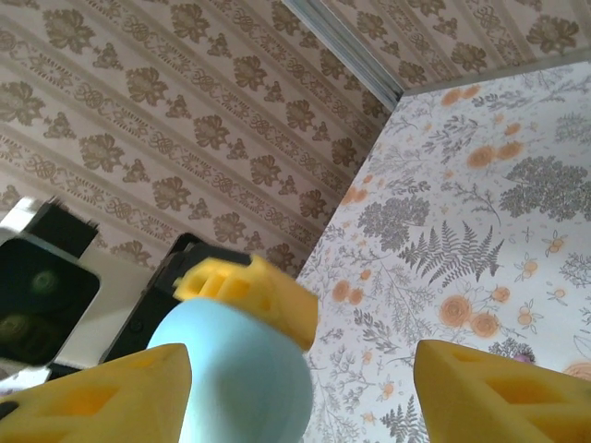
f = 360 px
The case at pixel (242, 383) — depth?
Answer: Around 92 mm
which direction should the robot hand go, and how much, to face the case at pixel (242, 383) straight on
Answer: 16 mm to the left, 5 mm down
